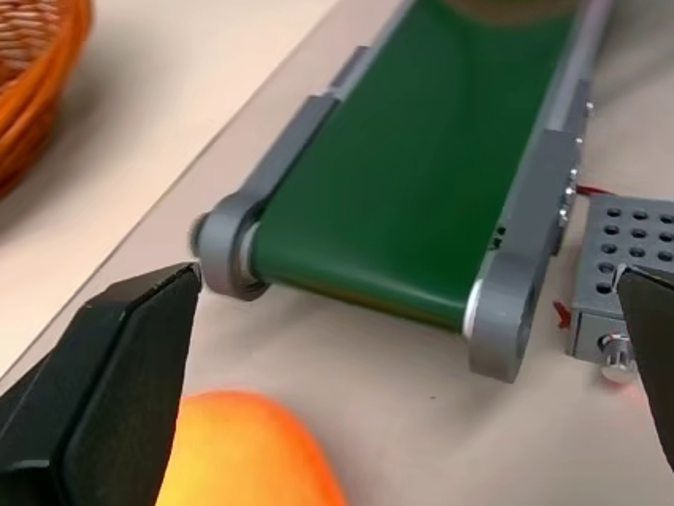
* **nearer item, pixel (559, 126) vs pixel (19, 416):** pixel (19, 416)
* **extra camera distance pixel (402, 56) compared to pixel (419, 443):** 53 mm
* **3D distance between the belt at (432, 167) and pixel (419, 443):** 98 mm
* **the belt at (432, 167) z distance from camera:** 224 mm
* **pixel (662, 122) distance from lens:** 308 mm
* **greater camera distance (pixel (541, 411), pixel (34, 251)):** pixel (34, 251)
